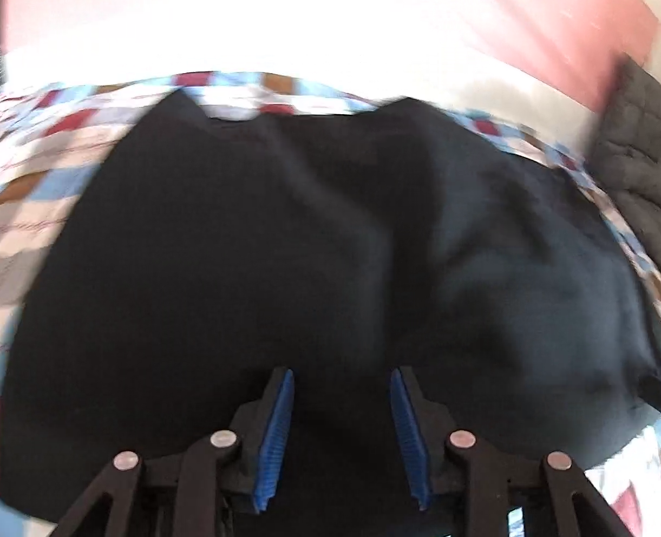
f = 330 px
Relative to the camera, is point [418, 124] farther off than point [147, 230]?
yes
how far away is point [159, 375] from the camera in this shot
roughly 5.0 inches
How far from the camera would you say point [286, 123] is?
roughly 10.0 inches
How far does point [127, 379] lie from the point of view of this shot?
roughly 4.8 inches
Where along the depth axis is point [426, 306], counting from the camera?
roughly 6.4 inches
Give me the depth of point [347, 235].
roughly 7.0 inches
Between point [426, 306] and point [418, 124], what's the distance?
roughly 6.2 inches
